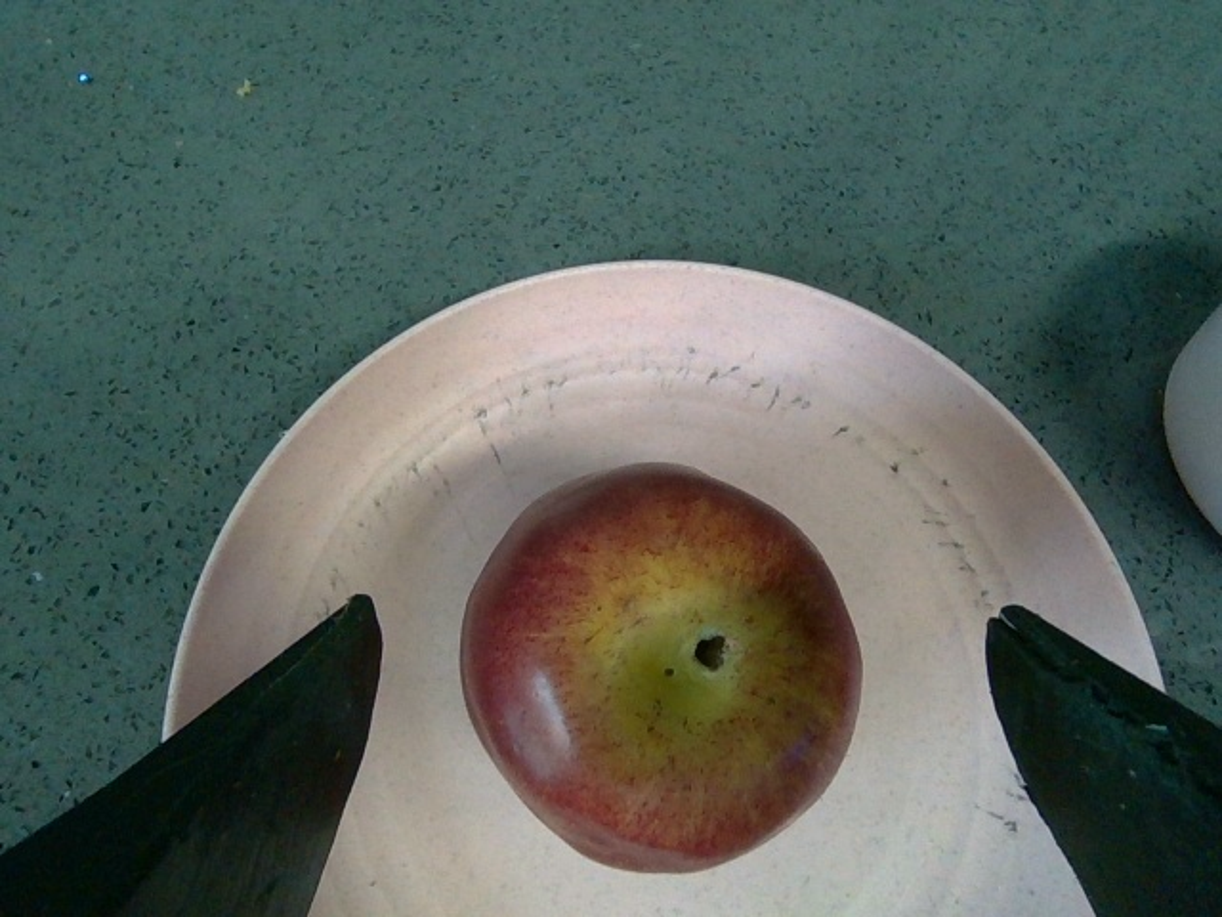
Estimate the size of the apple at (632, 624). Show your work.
True span ≈ 7.1 cm
Edges: (540, 498), (780, 828)
Apparent span = √((780 - 540)² + (828 - 498)²) = 408 px
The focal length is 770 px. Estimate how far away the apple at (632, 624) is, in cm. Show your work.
Distance = focal length × true span / apparent span = 770 × 7.1 / 408 = 13.4 cm
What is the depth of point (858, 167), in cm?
26.6
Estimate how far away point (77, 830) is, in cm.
6.2
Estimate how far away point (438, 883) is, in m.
0.17
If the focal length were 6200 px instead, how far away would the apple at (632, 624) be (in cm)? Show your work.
Distance = focal length × true span / apparent span = 6200 × 7.1 / 408 = 107.9 cm
